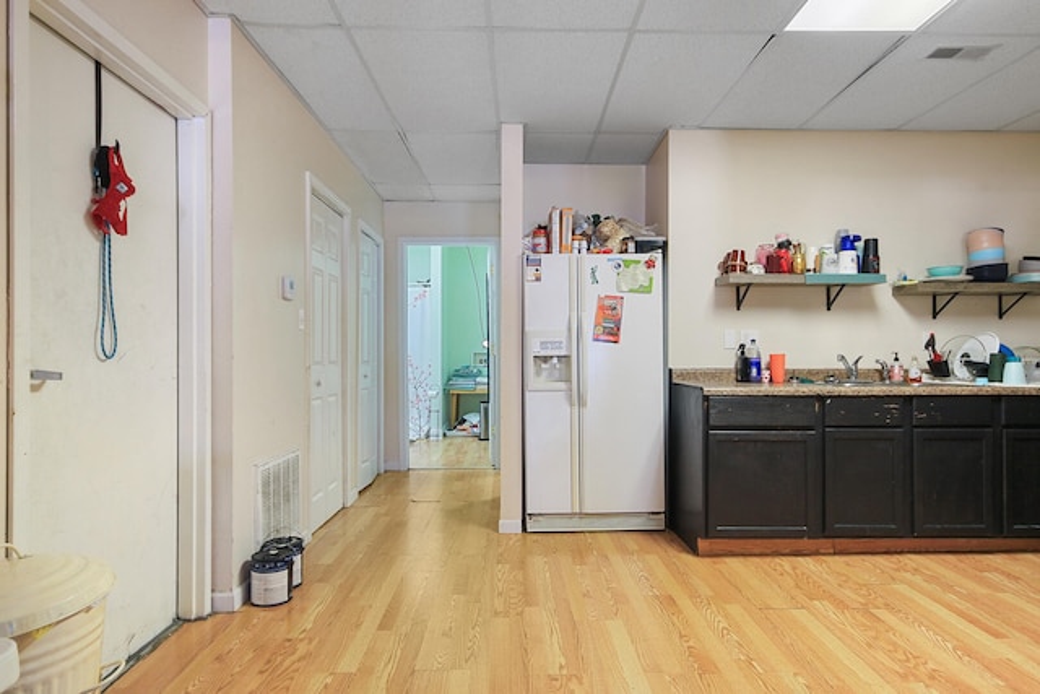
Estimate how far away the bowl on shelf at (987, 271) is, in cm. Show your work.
Edge pixels: (966, 272), (1008, 272)
Actual size: about 24.6 cm
Size in pixels = 1008 - 966 = 42 px
Focal length: about 590 px
Depth = focal length * actual size / size in pixels = 590 * 24.6 / 42 = 345.6 cm
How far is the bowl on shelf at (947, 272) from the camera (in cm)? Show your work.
Edge pixels: (926, 272), (963, 270)
Actual size: about 21.6 cm
Size in pixels = sqrt((963 - 926)^2 + (272 - 270)^2) = 37 px
Depth = focal length * actual size / size in pixels = 590 * 21.6 / 37 = 344.4 cm
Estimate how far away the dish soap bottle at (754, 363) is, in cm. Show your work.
Edge pixels: (751, 338), (756, 383)
Actual size: about 26.4 cm
Size in pixels = sqrt((756 - 751)^2 + (383 - 338)^2) = 45 px
Depth = focal length * actual size / size in pixels = 590 * 26.4 / 45 = 346.1 cm
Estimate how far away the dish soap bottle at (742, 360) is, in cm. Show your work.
Edge pixels: (742, 342), (742, 383)
Actual size: about 24.2 cm
Size in pixels = 383 - 342 = 41 px
Depth = focal length * actual size / size in pixels = 590 * 24.2 / 41 = 348.2 cm
